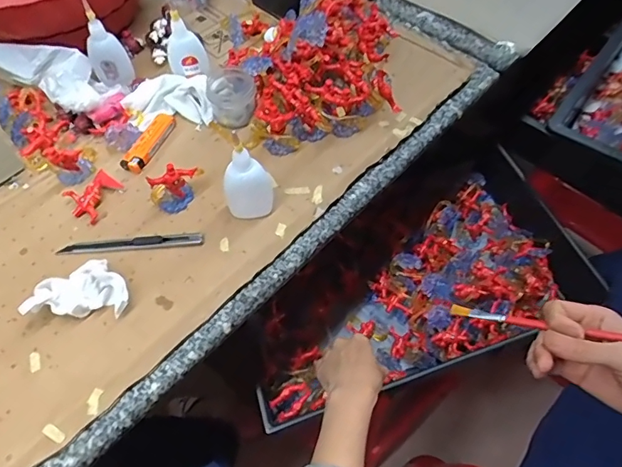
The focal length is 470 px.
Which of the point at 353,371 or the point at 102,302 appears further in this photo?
the point at 353,371

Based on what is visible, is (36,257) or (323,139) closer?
(36,257)

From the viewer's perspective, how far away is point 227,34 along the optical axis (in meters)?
0.64

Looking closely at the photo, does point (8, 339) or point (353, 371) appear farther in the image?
point (353, 371)

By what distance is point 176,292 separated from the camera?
0.42 meters

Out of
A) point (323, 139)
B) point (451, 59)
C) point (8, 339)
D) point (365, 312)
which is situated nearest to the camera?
point (8, 339)

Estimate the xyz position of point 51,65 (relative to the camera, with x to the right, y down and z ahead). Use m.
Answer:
(-0.313, -0.202, 0.561)

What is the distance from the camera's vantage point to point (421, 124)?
535mm

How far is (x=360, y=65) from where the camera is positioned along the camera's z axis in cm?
51.6

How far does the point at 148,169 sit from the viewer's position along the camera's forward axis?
511 mm

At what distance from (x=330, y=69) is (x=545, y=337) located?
0.35m

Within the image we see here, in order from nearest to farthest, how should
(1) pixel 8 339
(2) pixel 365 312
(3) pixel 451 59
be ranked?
(1) pixel 8 339, (3) pixel 451 59, (2) pixel 365 312

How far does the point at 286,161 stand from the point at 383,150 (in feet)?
0.35

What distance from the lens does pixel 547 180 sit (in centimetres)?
81.2

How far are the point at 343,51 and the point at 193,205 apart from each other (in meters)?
0.24

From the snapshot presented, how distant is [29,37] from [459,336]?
0.63 meters

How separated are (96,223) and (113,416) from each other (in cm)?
19.0

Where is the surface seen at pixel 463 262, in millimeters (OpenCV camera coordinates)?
(224, 42, 683)

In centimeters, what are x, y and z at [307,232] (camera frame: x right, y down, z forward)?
(-0.3, -0.1, 46.3)

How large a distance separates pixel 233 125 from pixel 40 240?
23.3 cm

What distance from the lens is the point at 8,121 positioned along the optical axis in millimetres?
534

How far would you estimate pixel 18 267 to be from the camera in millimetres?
447

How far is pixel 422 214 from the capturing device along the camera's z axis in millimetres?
745
